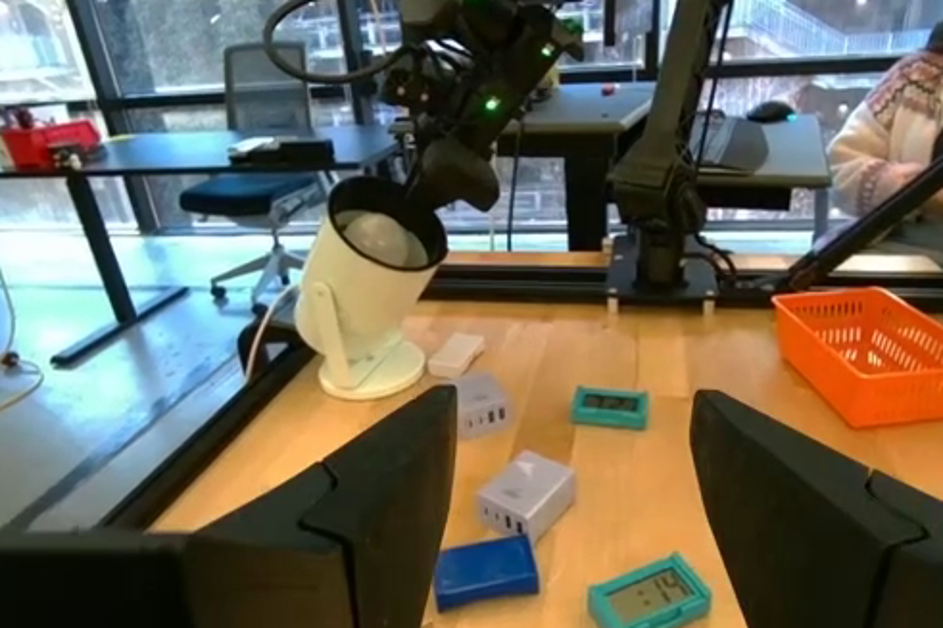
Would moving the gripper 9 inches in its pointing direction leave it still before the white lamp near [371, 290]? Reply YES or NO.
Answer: YES
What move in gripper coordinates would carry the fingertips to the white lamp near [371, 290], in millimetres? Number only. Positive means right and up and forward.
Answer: [-129, -108, 389]
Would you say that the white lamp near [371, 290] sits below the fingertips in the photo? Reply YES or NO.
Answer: NO
